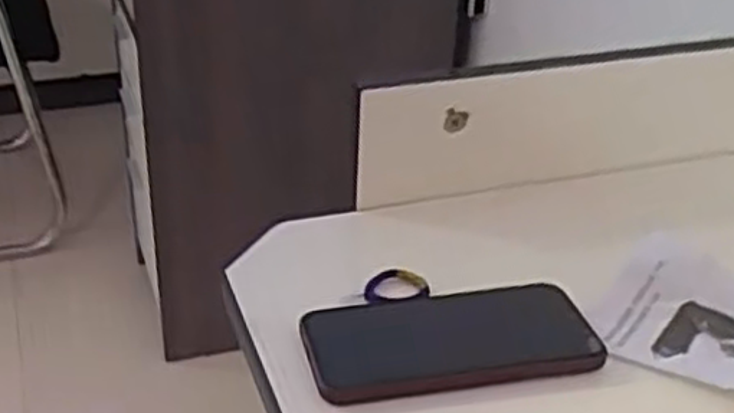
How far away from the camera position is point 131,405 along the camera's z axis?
6.820 ft

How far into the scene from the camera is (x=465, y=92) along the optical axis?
27.04 inches

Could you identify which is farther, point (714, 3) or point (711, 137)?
point (714, 3)

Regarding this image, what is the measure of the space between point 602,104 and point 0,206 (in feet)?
6.29

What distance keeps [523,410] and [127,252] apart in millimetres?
1707

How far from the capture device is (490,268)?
0.67 meters

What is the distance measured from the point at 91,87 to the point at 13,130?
0.31m

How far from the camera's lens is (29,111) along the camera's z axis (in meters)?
2.38

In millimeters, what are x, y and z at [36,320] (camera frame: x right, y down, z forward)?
(-735, 252, 2072)

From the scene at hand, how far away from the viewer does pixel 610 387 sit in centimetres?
54.0

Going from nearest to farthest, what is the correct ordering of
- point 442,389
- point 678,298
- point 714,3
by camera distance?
point 442,389
point 678,298
point 714,3

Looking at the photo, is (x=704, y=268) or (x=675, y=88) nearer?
(x=704, y=268)

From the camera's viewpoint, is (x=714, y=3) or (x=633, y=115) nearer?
(x=633, y=115)

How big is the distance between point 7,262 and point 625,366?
69.59 inches

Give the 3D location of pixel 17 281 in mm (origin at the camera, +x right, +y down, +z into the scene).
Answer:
(-777, 166, 2072)

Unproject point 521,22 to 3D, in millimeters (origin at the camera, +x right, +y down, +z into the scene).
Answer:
(243, -291, 1577)

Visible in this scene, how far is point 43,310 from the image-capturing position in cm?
207.6

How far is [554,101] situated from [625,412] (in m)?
0.27

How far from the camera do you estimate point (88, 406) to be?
2.07 m

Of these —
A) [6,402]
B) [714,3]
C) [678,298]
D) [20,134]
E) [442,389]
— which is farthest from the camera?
[20,134]

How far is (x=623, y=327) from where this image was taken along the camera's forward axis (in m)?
0.58

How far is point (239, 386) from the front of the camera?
6.702 feet

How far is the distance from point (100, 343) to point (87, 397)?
0.12 meters
